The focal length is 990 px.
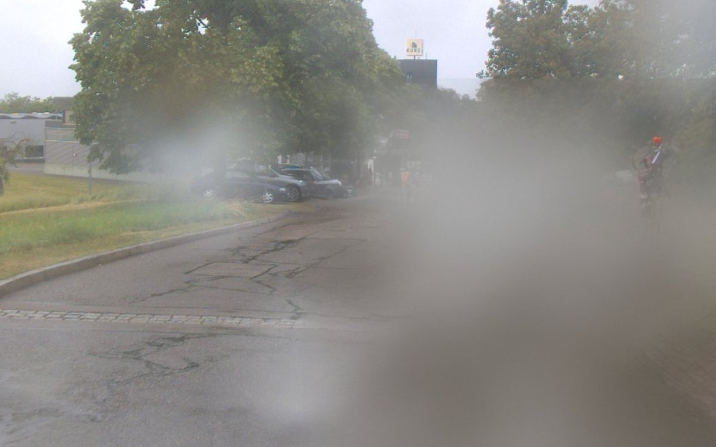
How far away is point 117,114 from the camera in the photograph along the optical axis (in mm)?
29226

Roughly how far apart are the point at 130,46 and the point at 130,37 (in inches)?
34.6

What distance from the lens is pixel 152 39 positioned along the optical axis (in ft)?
101

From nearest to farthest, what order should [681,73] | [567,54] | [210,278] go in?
[681,73] < [210,278] < [567,54]

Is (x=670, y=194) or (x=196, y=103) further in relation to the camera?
(x=670, y=194)

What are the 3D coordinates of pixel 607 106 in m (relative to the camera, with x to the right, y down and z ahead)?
(7.90, -3.57, 31.80)

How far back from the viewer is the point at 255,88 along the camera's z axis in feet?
94.5

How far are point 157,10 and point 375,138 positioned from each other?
1588 inches

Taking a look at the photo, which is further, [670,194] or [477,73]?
[670,194]

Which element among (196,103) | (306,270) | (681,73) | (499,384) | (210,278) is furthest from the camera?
(196,103)

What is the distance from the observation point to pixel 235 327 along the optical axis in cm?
952

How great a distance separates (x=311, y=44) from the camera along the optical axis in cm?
3260

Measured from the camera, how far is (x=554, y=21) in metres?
32.3

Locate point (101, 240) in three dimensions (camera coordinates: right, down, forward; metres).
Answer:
(-4.56, 0.30, 17.42)

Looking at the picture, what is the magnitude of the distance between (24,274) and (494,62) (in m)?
22.8

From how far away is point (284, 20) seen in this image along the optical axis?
32.0 meters

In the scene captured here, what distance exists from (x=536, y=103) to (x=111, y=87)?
13586 mm

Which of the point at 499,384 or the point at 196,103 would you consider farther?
the point at 196,103

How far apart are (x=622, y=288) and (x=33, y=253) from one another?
8.39 metres

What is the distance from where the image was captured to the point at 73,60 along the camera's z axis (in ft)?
100

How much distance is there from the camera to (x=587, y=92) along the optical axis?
1175 inches

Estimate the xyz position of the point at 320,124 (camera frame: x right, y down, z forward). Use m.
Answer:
(-1.71, -4.24, 44.43)

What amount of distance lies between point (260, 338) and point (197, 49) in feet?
71.1
